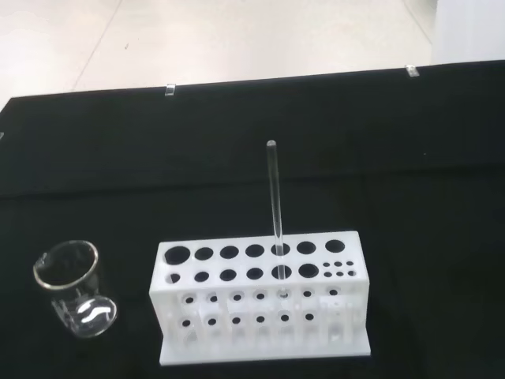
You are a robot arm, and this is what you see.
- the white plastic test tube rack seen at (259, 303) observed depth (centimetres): 52.4
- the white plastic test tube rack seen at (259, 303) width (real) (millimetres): 134
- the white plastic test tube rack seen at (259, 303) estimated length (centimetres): 22.8
